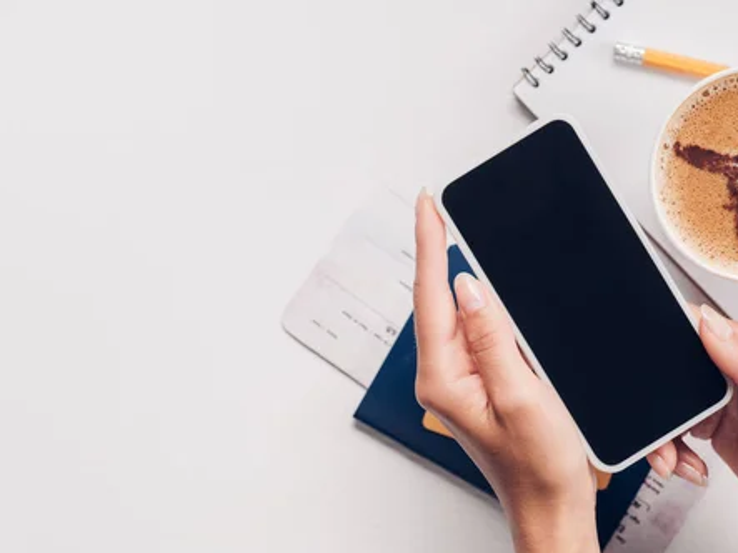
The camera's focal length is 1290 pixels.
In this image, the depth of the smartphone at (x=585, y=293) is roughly 20.9 inches.
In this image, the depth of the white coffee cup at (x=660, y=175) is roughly 21.6 inches.
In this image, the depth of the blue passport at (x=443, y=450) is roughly 24.0 inches.
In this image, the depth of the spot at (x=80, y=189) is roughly 24.4 inches.
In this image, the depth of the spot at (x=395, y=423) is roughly 24.0 inches.
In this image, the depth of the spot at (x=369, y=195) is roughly 24.0 inches.
